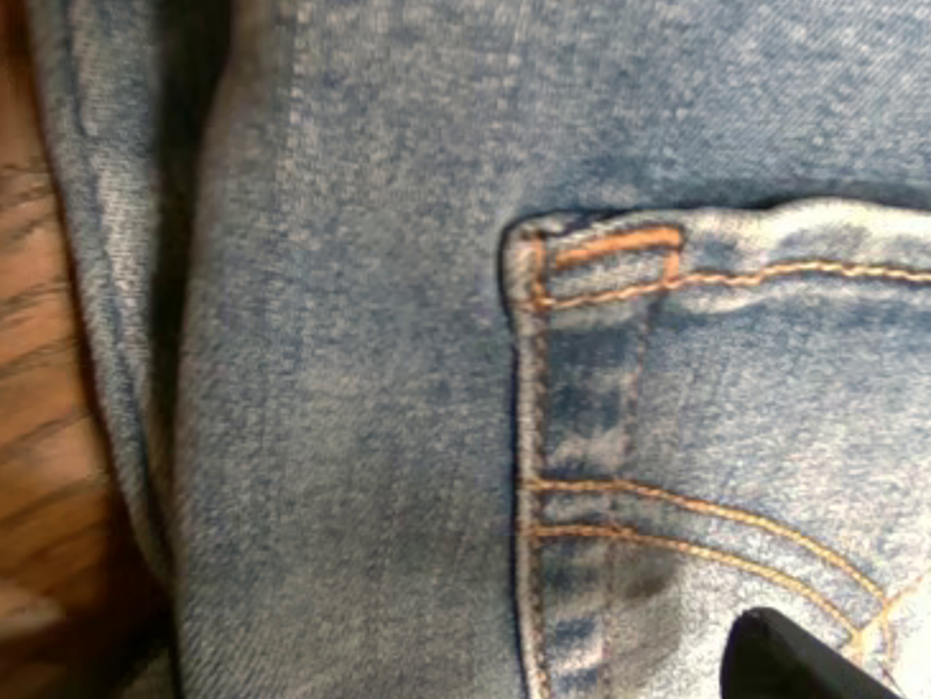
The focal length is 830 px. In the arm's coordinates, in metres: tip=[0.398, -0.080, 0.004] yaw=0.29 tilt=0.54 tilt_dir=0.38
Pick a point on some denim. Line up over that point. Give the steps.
Denim: at (738, 235)
Spot straight below the gripper: (446, 607)
Gap right in the picture ≈ 0.039 m
Gap up in the picture ≈ 0.042 m
Picture right, in the arm's axes = (cos(yaw), sin(yaw)) = (cos(0.29), sin(0.29)) = (0.958, 0.286)
Picture up, in the arm's axes = (-sin(yaw), cos(yaw)) = (-0.286, 0.958)
Move = gap right × picture right + gap up × picture up = 0.039 × (0.958, 0.286) + 0.042 × (-0.286, 0.958) = (0.025, 0.051) m
New position = tip + move = (0.398, -0.080) + (0.025, 0.051) = (0.423, -0.029) m
Length of the move = √(0.025² + 0.051²) = 0.057 m
Lined up before the move (within 0.02 m)? 0.057 ≥ 0.02, so no
